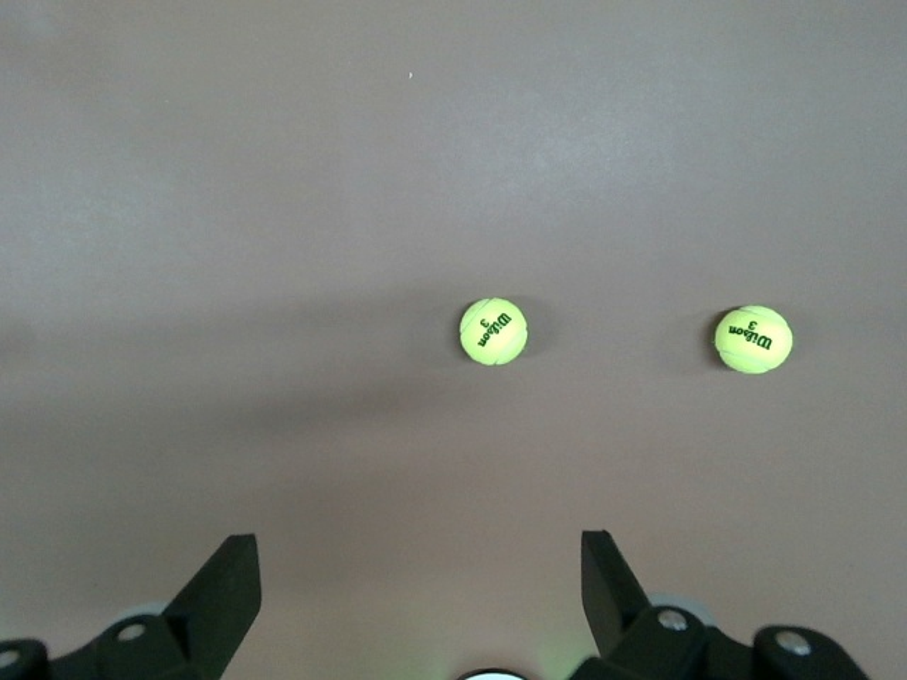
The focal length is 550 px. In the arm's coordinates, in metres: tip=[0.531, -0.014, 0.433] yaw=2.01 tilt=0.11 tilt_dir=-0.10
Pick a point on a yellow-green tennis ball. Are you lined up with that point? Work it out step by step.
Yellow-green tennis ball: pixel (492, 325)
Spot straight below the gripper: (465, 318)
Offset right in the picture ≈ 0.027 m
Offset up in the picture ≈ -0.004 m
Picture right, in the arm's axes = (cos(yaw), sin(yaw)) = (cos(2.01), sin(2.01)) = (-0.425, 0.905)
Picture up, in the arm's axes = (-sin(yaw), cos(yaw)) = (-0.905, -0.425)
Move = offset right × picture right + offset up × picture up = 0.027 × (-0.425, 0.905) + (-0.004) × (-0.905, -0.425) = (-0.008, 0.026) m
Target = tip + move = (0.531, -0.014) + (-0.008, 0.026) = (0.523, 0.012) m
Distance to move = √((-0.008)² + 0.026²) = 0.027 m
Lined up (within 0.02 m)? 0.027 ≥ 0.02, so no
